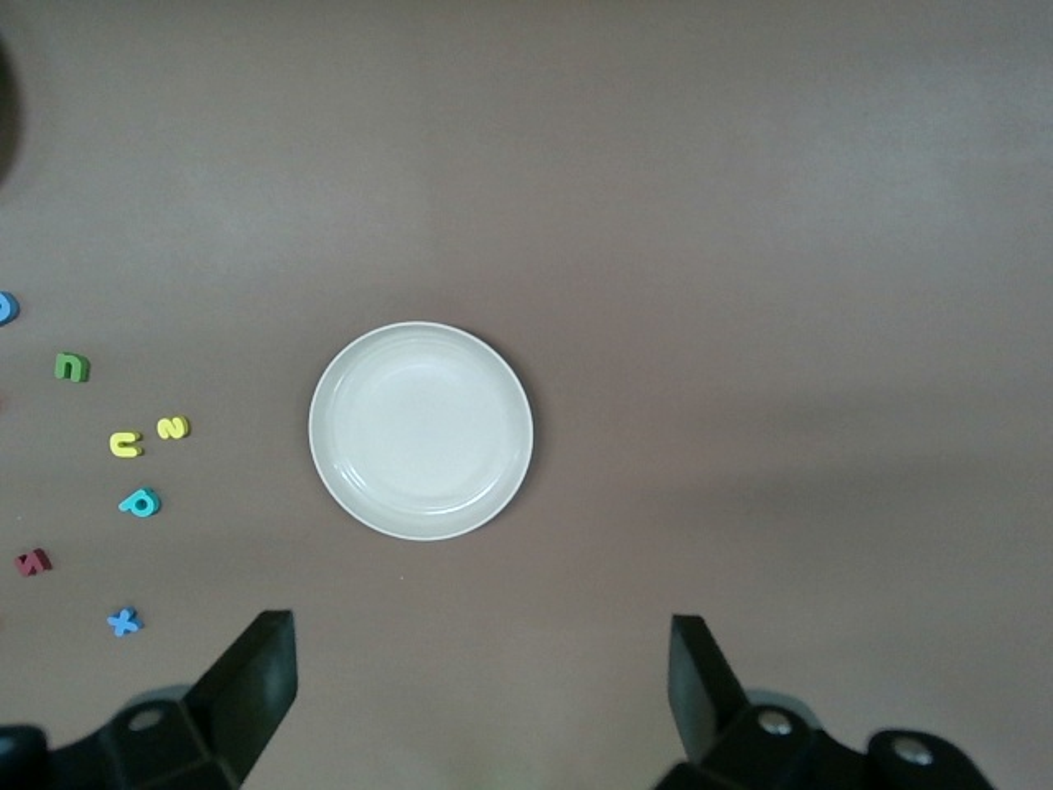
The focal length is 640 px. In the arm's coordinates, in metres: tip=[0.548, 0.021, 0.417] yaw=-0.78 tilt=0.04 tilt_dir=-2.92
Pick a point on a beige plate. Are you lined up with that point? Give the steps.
Beige plate: pixel (423, 433)
Where the gripper would land: (524, 396)
Error right in the image ≈ -0.093 m
Error up in the image ≈ -0.037 m
Image right, in the arm's axes = (cos(yaw), sin(yaw)) = (cos(-0.78), sin(-0.78)) = (0.711, -0.703)
Image up, in the arm's axes = (-sin(yaw), cos(yaw)) = (0.703, 0.711)
Move = error right × image right + error up × image up = -0.093 × (0.711, -0.703) + (-0.037) × (0.703, 0.711) = (-0.092, 0.039) m
New position = tip + move = (0.548, 0.021) + (-0.092, 0.039) = (0.456, 0.060) m
Distance to move = √((-0.092)² + 0.039²) = 0.100 m
Lined up (within 0.02 m)? 0.100 ≥ 0.02, so no
